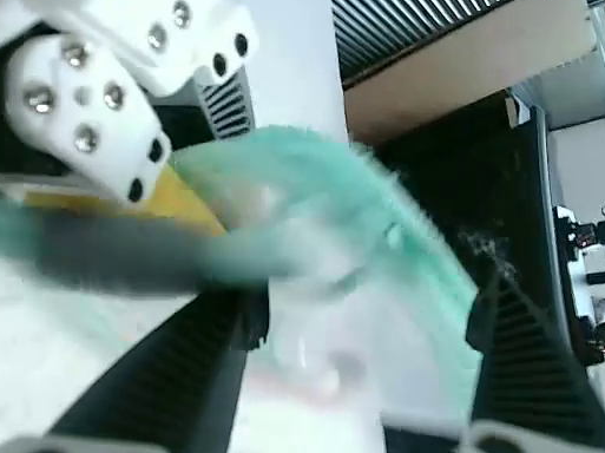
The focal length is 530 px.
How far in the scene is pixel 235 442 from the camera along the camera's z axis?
37.5 centimetres

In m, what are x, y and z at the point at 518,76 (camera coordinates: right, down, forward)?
(0.426, -0.297, 1.037)

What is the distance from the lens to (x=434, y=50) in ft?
3.36

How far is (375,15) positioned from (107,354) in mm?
829

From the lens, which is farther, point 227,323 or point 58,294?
point 58,294

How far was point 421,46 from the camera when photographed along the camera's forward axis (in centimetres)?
102.1

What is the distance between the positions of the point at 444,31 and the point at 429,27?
29mm

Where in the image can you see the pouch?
[341, 205]

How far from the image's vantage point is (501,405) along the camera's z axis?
0.09m

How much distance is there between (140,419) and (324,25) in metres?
0.57

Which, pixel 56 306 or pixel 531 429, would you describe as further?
pixel 56 306

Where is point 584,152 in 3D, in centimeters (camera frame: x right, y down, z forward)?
(91.0, -23.8, 169.4)

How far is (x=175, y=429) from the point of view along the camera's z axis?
0.09 metres

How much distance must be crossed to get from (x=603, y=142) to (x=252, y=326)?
184.0cm

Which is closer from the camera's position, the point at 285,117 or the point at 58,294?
the point at 58,294

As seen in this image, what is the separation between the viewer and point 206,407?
0.305ft

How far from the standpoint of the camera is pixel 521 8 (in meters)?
0.93

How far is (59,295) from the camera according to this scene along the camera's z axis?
0.962 ft
